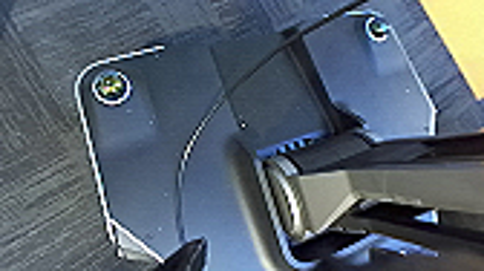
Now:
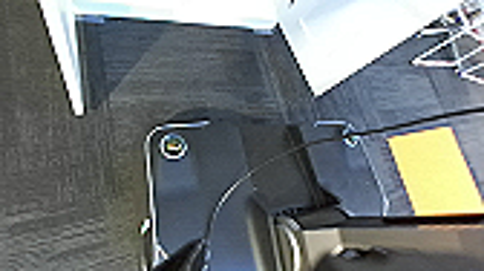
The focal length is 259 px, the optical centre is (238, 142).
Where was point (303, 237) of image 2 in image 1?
[299, 184]
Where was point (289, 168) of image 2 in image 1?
[289, 88]
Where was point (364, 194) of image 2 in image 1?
[401, 106]
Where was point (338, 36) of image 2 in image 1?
out of view
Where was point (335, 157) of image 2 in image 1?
[355, 61]
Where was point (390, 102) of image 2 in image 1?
out of view
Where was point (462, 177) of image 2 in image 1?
out of view
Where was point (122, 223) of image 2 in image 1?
hidden
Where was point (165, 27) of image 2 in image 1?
out of view
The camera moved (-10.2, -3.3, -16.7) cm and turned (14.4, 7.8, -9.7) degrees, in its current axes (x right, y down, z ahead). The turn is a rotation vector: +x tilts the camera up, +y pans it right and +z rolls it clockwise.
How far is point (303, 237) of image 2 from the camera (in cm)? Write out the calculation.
Same point in image 1: (299, 184)
Lens distortion: small
Without the rotation = (299, 184) rotated by (-14.4, -7.8, 9.7) degrees = (252, 261)
Parallax in x = 252 - 303 = -51 px
Pixels from centre = 252 - 238 = 14 px
Depth = (focal length * move right - pixels from centre * move ahead) / parallax = (259 * (-10.2) - 14 * (-16.7)) / (-51) = (-2641.8 - (-233.8)) / (-51) = -2408 / (-51) = 47.2 cm
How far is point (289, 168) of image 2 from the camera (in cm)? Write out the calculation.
Same point in image 1: (289, 88)
Lens distortion: small
Without the rotation = (289, 88) rotated by (-14.4, -7.8, 9.7) degrees = (255, 160)
Parallax in x = 255 - 289 = -34 px
Pixels from centre = 255 - 238 = 17 px
Depth = (focal length * move right - pixels from centre * move ahead) / parallax = (259 * (-10.2) - 17 * (-16.7)) / (-34) = (-2641.8 - (-283.9)) / (-34) = -2357.9 / (-34) = 69.4 cm
